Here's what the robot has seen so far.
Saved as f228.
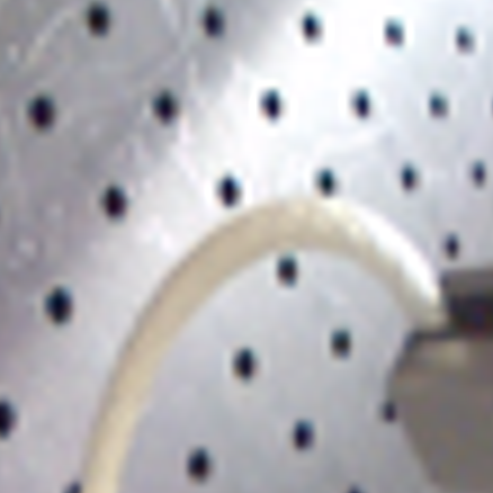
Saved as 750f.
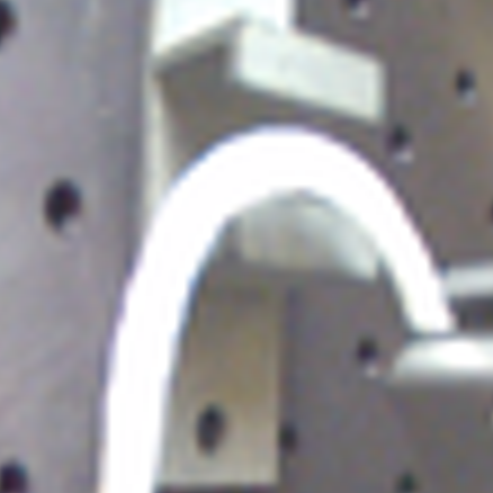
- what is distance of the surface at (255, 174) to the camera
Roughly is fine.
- I'd estimate 12 centimeters.
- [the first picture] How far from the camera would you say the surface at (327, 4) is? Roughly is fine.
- Close to 27 centimeters.
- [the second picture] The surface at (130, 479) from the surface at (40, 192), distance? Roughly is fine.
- Around 5 centimeters.
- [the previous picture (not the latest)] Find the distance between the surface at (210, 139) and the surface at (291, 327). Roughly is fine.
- Looks like 5 centimeters.
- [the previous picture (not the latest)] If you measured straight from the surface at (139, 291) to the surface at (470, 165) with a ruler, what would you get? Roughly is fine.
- Around 13 centimeters, point to point.
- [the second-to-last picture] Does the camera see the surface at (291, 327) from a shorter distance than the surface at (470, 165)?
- Yes.
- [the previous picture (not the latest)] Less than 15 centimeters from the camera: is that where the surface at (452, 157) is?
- No.
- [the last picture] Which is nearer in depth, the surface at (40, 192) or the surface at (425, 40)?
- That's the surface at (40, 192).
